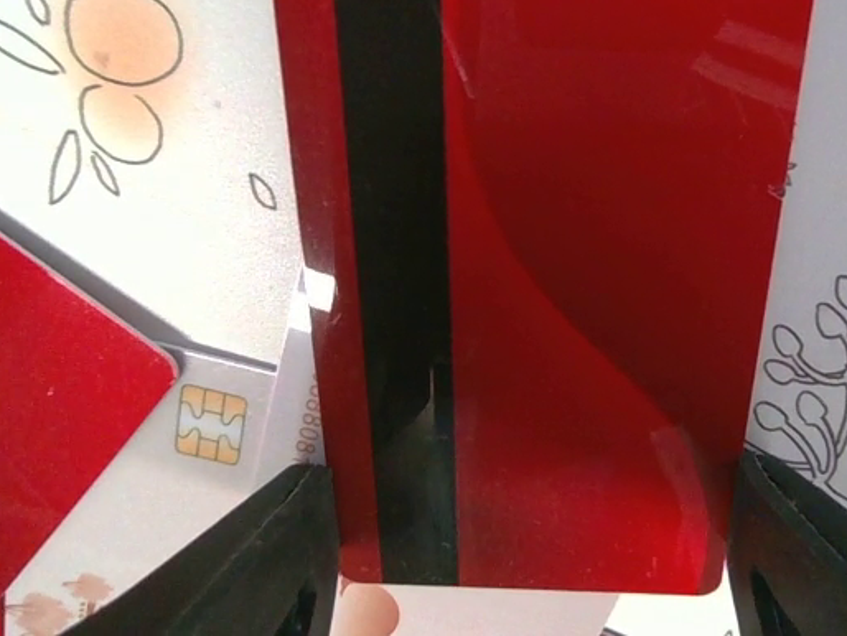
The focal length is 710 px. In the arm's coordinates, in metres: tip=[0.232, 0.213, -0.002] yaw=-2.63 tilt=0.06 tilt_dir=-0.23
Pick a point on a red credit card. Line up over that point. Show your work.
Red credit card: pixel (544, 71)
Spot straight below the gripper: (539, 498)
Error right in the picture ≈ 0.002 m
Error up in the picture ≈ 0.056 m
Picture right, in the arm's axes = (cos(yaw), sin(yaw)) = (cos(-2.63), sin(-2.63)) = (-0.872, -0.490)
Picture up, in the arm's axes = (-sin(yaw), cos(yaw)) = (0.490, -0.872)
Move = error right * picture right + error up * picture up = 0.002 * (-0.872, -0.490) + 0.056 * (0.490, -0.872) = (0.026, -0.050) m
Target = tip + move = (0.232, 0.213) + (0.026, -0.050) = (0.258, 0.163) m
Distance to move = sqrt(0.026^2 + (-0.050)^2) = 0.056 m
Lined up to begin with (within 0.02 m)? 0.056 >= 0.02, so no
